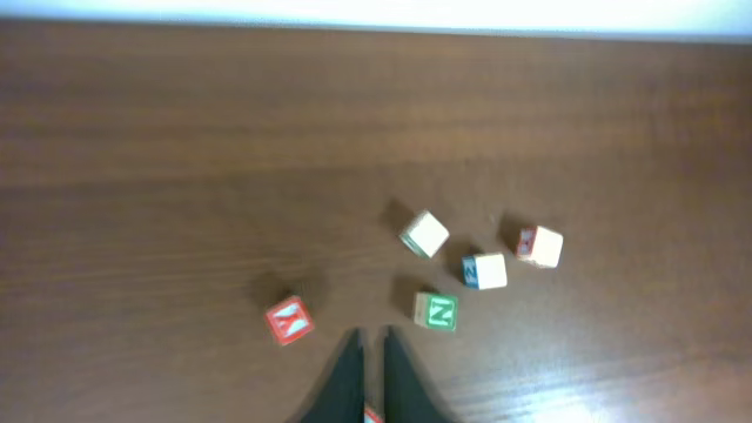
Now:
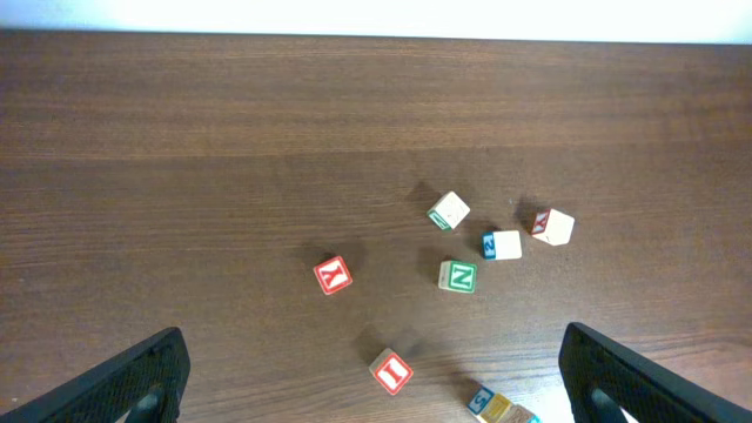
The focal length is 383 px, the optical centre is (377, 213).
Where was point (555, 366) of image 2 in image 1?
[542, 401]
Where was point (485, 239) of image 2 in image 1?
[466, 264]
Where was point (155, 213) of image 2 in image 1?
[63, 253]
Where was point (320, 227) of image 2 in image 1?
[273, 260]
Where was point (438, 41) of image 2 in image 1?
[408, 35]
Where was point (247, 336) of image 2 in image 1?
[187, 398]
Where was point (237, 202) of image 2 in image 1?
[171, 235]
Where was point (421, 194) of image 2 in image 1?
[392, 214]
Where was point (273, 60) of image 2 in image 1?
[210, 58]
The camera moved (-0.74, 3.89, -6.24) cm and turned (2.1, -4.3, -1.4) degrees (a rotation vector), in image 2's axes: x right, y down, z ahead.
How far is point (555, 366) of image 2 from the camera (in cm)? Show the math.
Match in image 1: (542, 401)
Lens distortion: small
Without the rotation = (542, 401) rotated by (-2.1, 4.3, 1.4) degrees = (576, 431)
Parallax in y = 431 - 366 = 65 px
Pixels from centre = 431 - 213 = 218 px
Depth = (focal length * move down - pixels from centre * move ahead) / parallax = (383 * 3.89 - 218 * (-6.24)) / 65 = (1489.87 - (-1360.32)) / 65 = 2850.19 / 65 = 43.8 cm
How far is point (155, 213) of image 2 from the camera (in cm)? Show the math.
Match in image 1: (63, 253)
Lens distortion: small
Without the rotation = (63, 253) rotated by (-2.1, 4.3, 1.4) degrees = (106, 258)
Parallax in x = 106 - 155 = -49 px
Pixels from centre = 106 - 377 = -271 px
Depth = (focal length * move right - pixels from centre * move ahead) / parallax = (383 * (-0.74) - (-271) * (-6.24)) / (-49) = (-283.42 - 1691.04) / (-49) = -1974.46 / (-49) = 40.3 cm
